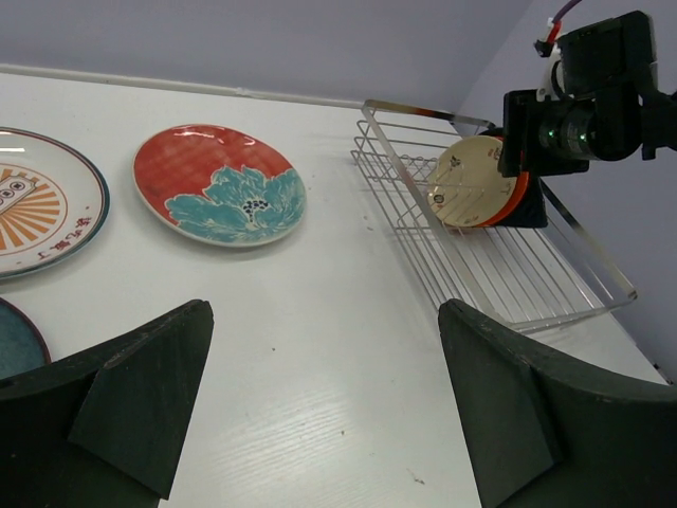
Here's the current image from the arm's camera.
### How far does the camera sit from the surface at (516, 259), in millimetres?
724 millimetres, roughly.

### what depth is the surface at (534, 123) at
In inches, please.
18.3 inches or so.

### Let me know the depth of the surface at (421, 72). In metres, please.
Depth: 0.883 metres.

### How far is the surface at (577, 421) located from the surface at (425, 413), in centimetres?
That's roughly 42.4 centimetres.

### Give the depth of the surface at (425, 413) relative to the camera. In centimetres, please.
Its depth is about 45.8 centimetres.

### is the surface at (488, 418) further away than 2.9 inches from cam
yes

